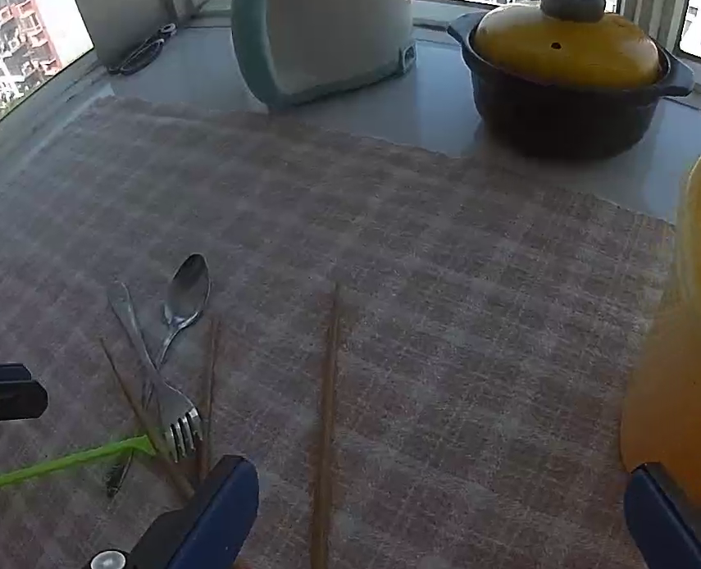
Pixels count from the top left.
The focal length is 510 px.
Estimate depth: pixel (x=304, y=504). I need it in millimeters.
233 mm
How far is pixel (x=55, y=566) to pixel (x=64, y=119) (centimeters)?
58.7 cm
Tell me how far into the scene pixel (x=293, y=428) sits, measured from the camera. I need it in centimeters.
26.0 cm
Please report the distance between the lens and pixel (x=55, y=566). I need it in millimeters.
229 mm
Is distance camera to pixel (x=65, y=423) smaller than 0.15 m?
nope
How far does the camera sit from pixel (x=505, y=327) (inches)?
10.8 in
